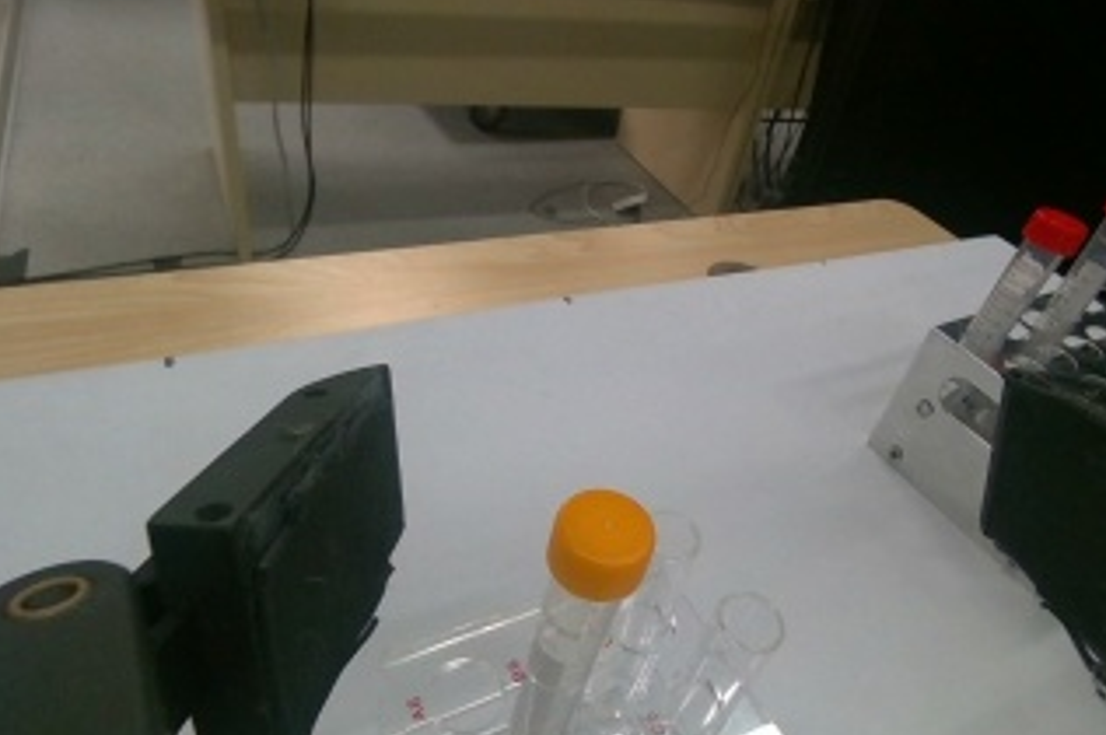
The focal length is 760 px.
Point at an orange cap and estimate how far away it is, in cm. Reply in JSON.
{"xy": [603, 540], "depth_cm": 14.8}
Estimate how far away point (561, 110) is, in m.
2.446
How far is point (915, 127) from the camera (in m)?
1.365
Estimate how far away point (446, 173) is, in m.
2.033
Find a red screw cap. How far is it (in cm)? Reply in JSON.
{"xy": [1055, 232], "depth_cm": 29.9}
